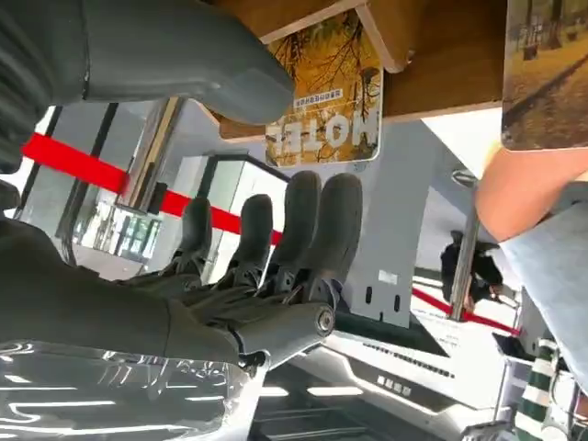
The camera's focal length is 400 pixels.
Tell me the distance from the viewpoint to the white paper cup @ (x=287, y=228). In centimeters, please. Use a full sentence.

I don't see any white paper cup in this image.

Which has the lower depth value, the yellow-leaf card @ (x=326, y=92) or the surface at (x=570, y=288)? Tell me briefly.

The yellow-leaf card @ (x=326, y=92) is closest.

